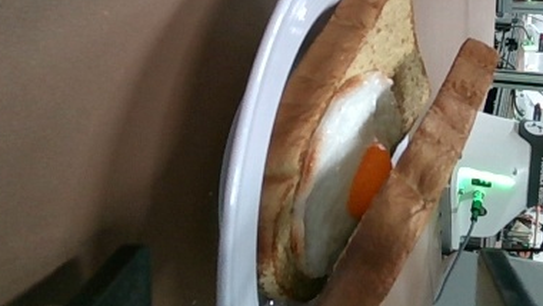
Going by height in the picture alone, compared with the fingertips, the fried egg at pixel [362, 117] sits higher.
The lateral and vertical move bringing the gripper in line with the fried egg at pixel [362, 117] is 0.016 m right and 0.036 m up.
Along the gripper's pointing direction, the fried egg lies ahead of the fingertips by 0.072 m.
